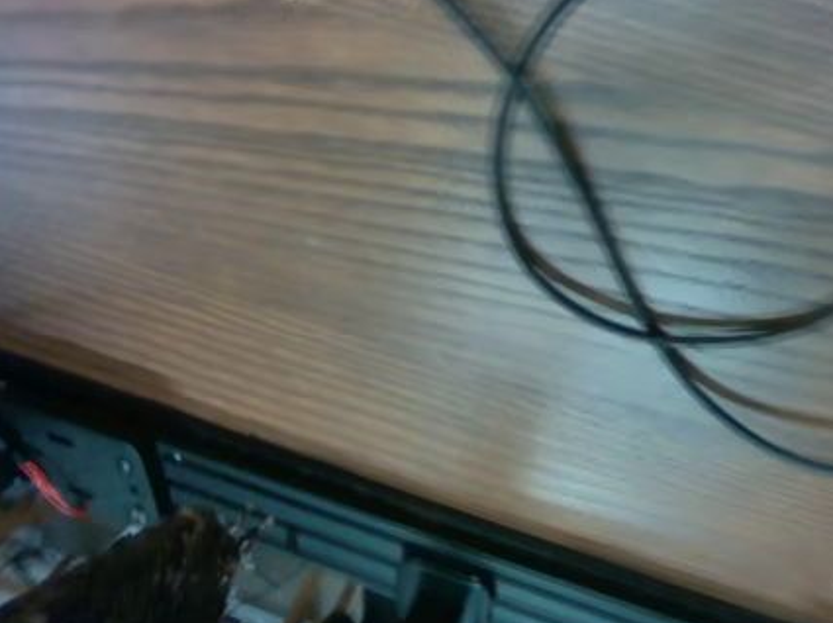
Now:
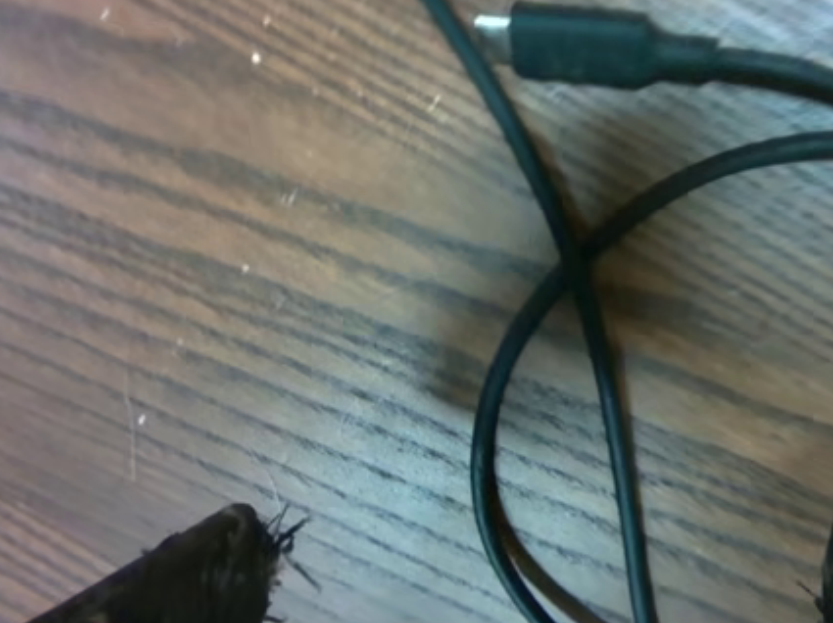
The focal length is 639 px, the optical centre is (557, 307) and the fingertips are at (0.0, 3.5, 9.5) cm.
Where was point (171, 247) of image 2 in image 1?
[287, 133]
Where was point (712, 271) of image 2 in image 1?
[605, 58]
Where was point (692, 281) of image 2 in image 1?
[595, 68]
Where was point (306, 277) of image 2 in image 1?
[369, 130]
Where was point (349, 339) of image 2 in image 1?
[407, 162]
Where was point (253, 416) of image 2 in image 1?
[371, 223]
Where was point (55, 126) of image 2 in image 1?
[198, 76]
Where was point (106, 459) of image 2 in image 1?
[303, 270]
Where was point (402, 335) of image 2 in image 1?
[436, 151]
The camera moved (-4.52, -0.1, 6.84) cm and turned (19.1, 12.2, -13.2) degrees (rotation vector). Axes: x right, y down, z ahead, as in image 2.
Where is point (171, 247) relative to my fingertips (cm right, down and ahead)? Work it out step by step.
Same point in image 1: (287, 133)
Lens distortion: small, but the point shifts too little to triangulate reliably
Depth ~ 13.2 cm
Right of the camera = (x - centre x) * depth / focal length = (171 - 557) * 13.2 / 639 = -8.0 cm
Down from the camera = (y - centre y) * depth / focal length = (247 - 307) * 13.2 / 639 = -1.2 cm
Offset = (right, down, depth) - fingertips = (-8.0, -1.2, 13.2) - (0.0, 3.5, 9.5) = (-8.0, -4.7, 3.7) cm
If I closed now, would that point be between the fingertips? no
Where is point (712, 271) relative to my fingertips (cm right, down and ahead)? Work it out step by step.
Same point in image 1: (605, 58)
Lens distortion: small
Corrected for the turn = (605, 58) rotated by (-19.1, -12.2, 13.2) degrees = (498, 282)
Parallax in x = 498 - 712 = -214 px
Pixels from centre = 498 - 557 = -59 px
Depth = (focal length * move right - pixels from centre * move ahead) / parallax = (639 * (-4.52) - (-59) * 6.84) / (-214) = (-2888.28 - (-403.56)) / (-214) = -2484.72 / (-214) = 11.6 cm
Right of the camera = (x - centre x) * depth / focal length = (712 - 557) * 11.6 / 639 = 2.8 cm
Down from the camera = (y - centre y) * depth / focal length = (271 - 307) * 11.6 / 639 = -0.7 cm
Offset = (right, down, depth) - fingertips = (2.8, -0.7, 11.6) - (0.0, 3.5, 9.5) = (2.8, -4.2, 2.1) cm
If I closed now, would that point be between the fingertips? no
